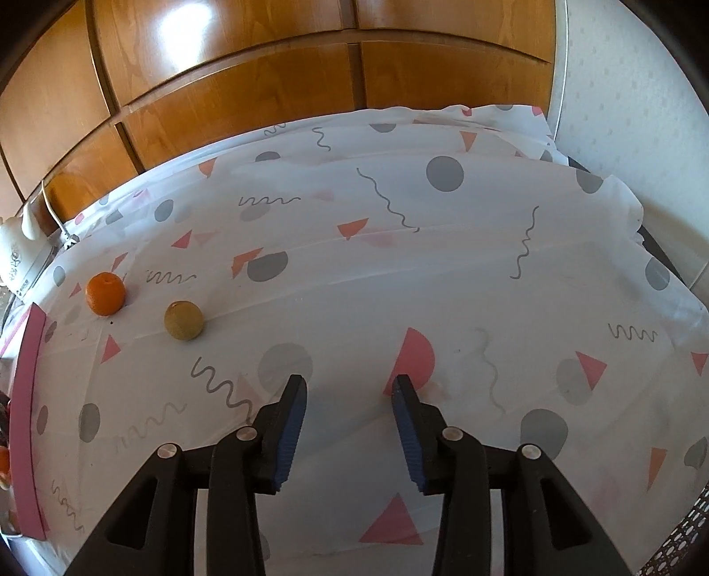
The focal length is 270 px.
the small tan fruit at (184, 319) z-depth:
14.3 centimetres.
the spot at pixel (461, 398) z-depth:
11.6 centimetres.
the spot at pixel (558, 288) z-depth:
14.3 centimetres.
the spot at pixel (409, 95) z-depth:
31.1 centimetres.
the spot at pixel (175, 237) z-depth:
22.8 centimetres.
